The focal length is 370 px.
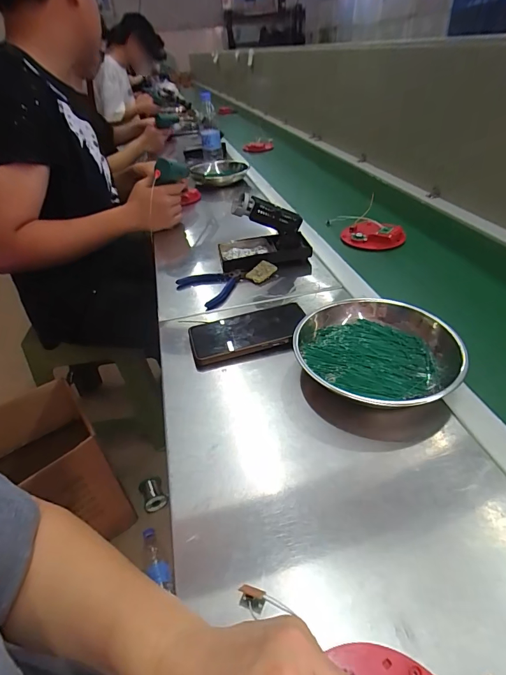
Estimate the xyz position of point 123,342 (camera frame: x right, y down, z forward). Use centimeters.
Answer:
(-34.5, 1.4, 98.4)

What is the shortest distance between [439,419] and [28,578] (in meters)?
0.398

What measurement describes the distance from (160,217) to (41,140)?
0.873 ft

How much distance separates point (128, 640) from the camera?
0.725 feet

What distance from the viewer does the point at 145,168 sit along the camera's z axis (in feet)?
3.404

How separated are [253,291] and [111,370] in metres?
1.135

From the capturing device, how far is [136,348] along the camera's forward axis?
3.238 ft

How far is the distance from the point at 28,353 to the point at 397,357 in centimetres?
94.9

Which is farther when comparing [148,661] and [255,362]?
[255,362]

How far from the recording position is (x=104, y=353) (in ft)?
3.312

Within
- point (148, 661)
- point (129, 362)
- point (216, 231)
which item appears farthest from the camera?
point (216, 231)

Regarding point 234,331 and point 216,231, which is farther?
point 216,231

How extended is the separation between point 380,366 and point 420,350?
0.236 feet

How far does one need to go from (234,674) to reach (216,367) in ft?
1.048

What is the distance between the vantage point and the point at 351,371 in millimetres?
421

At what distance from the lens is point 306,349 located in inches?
18.06

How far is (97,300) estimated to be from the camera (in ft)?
3.062

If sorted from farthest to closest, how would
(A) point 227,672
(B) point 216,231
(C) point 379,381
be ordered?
(B) point 216,231, (C) point 379,381, (A) point 227,672

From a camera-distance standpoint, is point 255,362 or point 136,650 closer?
point 136,650

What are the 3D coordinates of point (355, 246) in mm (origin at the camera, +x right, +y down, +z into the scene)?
(207, -184, 749)

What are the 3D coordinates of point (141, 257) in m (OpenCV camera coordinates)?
(-0.275, -0.197, 0.909)

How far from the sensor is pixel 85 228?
2.671 ft

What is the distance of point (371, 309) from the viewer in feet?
1.591
